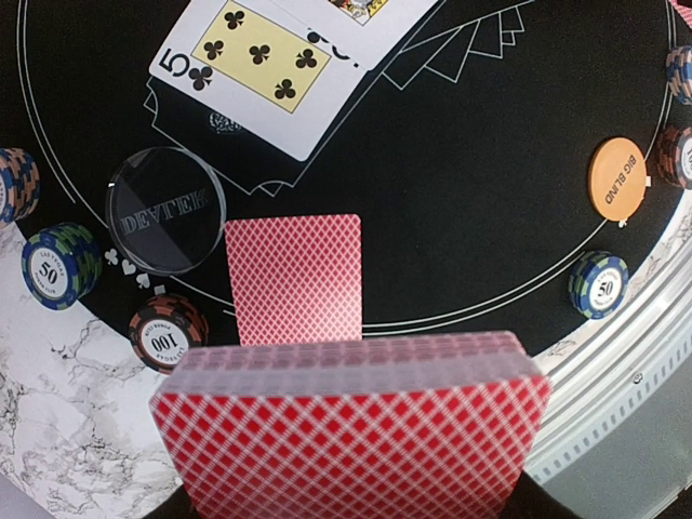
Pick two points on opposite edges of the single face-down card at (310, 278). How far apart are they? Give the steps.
True span ≈ 6.4 cm
Opposite edges: (231, 283), (361, 276)
Apparent span = √((361 − 231)² + (283 − 276)²) = 130 px
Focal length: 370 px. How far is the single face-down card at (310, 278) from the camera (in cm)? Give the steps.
Distance = focal length × true span / apparent span = 370 × 6.4 / 130 = 18.2 cm
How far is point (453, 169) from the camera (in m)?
0.162
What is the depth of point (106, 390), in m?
0.189
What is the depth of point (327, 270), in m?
0.173
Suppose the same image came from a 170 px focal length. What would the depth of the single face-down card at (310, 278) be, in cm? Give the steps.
Distance = focal length × true span / apparent span = 170 × 6.4 / 130 = 8.4 cm
